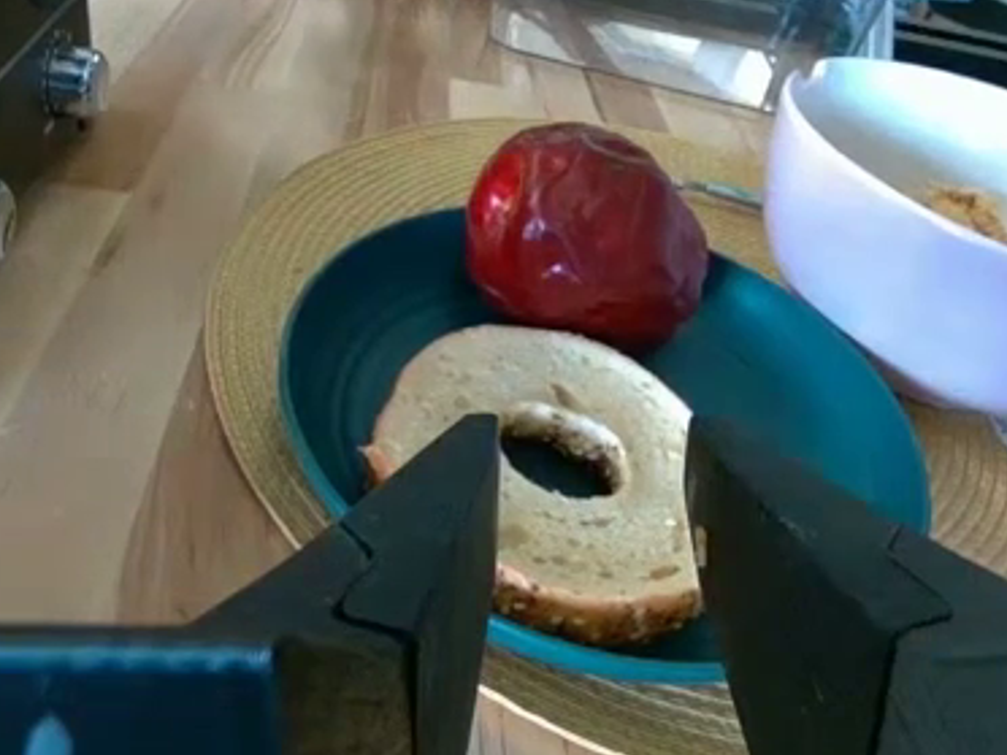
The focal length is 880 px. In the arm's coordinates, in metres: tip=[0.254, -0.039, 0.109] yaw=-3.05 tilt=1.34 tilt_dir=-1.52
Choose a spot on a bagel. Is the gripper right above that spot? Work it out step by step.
Bagel: pixel (594, 553)
Spot straight below the gripper: below the picture
Gap right in the picture ≈ 0.026 m
Gap up in the picture ≈ 0.070 m
Picture right, in the arm's axes = (cos(yaw), sin(yaw)) = (cos(-3.05), sin(-3.05)) = (-0.996, -0.091)
Picture up, in the arm's axes = (-sin(yaw), cos(yaw)) = (0.091, -0.996)
Move = gap right * picture right + gap up * picture up = 0.026 * (-0.996, -0.091) + 0.070 * (0.091, -0.996) = (-0.020, -0.072) m
Target = tip + move = (0.254, -0.039) + (-0.020, -0.072) = (0.234, -0.111) m
Distance to move = sqrt((-0.020)^2 + (-0.072)^2) = 0.075 m
Lined up (within 0.02 m)? 0.075 >= 0.02, so no
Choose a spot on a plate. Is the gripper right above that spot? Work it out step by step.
Plate: pixel (764, 366)
Spot straight below the gripper: below the picture
Gap right in the picture ≈ 0.099 m
Gap up in the picture ≈ 0.178 m
Picture right, in the arm's axes = (cos(yaw), sin(yaw)) = (cos(-3.05), sin(-3.05)) = (-0.996, -0.091)
Picture up, in the arm's axes = (-sin(yaw), cos(yaw)) = (0.091, -0.996)
Move = gap right * picture right + gap up * picture up = 0.099 * (-0.996, -0.091) + 0.178 * (0.091, -0.996) = (-0.082, -0.186) m
Target = tip + move = (0.254, -0.039) + (-0.082, -0.186) = (0.172, -0.225) m
Distance to move = sqrt((-0.082)^2 + (-0.186)^2) = 0.203 m
Lined up (within 0.02 m)? 0.203 >= 0.02, so no
